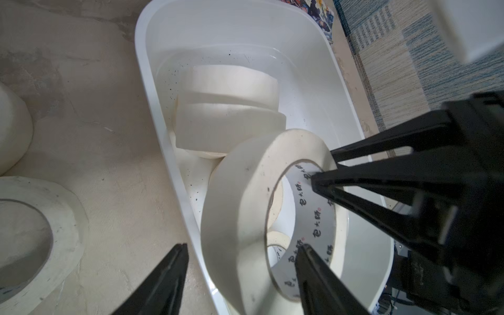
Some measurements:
| lateral gap from the gripper to the large shallow white plastic tub located at [263, 35] | Right by 33 millimeters |
| TCP correction for the tape roll located at [260, 289] | Right by 7 millimeters and down by 7 millimeters |
| pre-approach TCP alignment for the topmost roll located at [212, 83] | Left by 29 millimeters and up by 68 millimeters |
| the topmost roll located at [212, 83] distance along gripper axis | 107 millimeters |
| the large shallow white plastic tub located at [263, 35] forward distance from tips along the gripper's axis | 300 millimeters |
